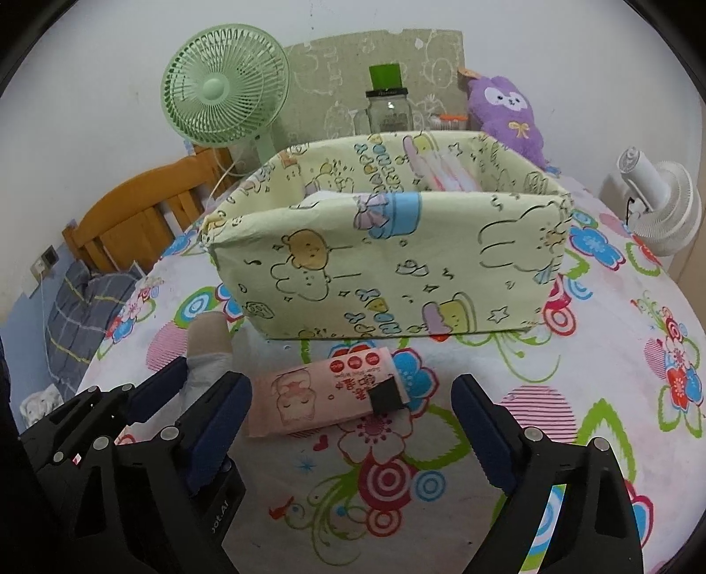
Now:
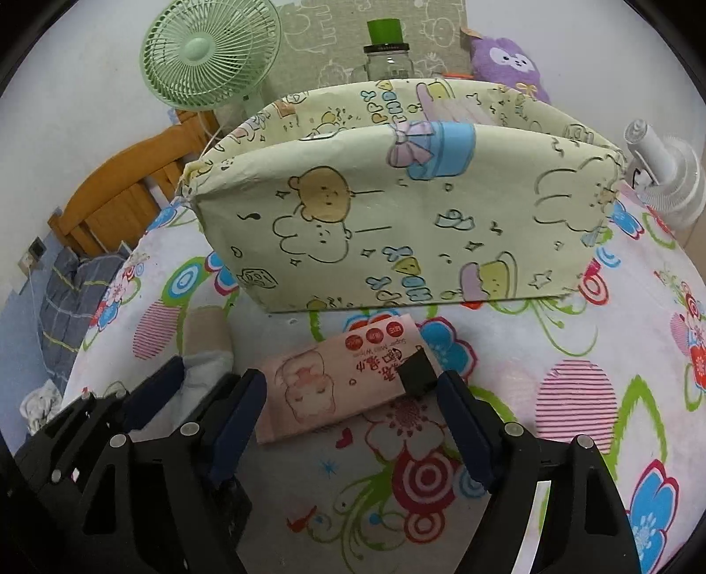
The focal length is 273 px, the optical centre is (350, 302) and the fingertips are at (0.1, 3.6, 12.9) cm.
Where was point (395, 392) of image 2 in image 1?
[365, 409]
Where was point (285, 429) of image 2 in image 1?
[272, 428]
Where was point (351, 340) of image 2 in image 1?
[335, 364]
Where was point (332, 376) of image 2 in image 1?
[316, 391]
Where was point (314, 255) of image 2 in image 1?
[302, 294]
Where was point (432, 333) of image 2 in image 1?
[401, 361]
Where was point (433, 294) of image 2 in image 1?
[402, 328]
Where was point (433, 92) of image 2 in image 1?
[419, 144]
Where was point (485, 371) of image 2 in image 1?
[445, 394]
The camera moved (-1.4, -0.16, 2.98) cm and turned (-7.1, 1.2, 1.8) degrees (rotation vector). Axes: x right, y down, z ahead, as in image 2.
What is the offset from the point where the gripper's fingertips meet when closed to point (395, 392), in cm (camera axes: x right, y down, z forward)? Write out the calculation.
Same point in image 1: (365, 409)
Lens distortion: small
Without the rotation = (365, 409) rotated by (7.1, -1.2, -1.8) degrees = (361, 371)
Parallax in x = 361 - 395 = -34 px
Pixels from centre = 361 - 350 = 11 px
Depth = (focal length × move right - pixels from centre × move ahead) / parallax = (273 × (-1.4) - 11 × 2.98) / (-34) = (-382.2 - 32.78) / (-34) = -414.98 / (-34) = 12.2 cm
Right of the camera ≈ 2.1 cm
Down from the camera ≈ 4.2 cm
Offset = (right, down, depth) - fingertips = (2.1, 4.2, 12.2) - (0.1, 3.6, 12.9) = (2.0, 0.6, -0.7) cm
Is that point where the fingertips would close? maybe
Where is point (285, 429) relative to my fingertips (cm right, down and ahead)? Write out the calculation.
Same point in image 1: (272, 428)
Lens distortion: too large to triangulate
Depth by eye ≈ 11.1 cm
Right of the camera ≈ -3.0 cm
Down from the camera ≈ 5.7 cm
Offset = (right, down, depth) - fingertips = (-3.0, 5.7, 11.1) - (0.1, 3.6, 12.9) = (-3.1, 2.1, -1.8) cm
Is that point where the fingertips would close? maybe
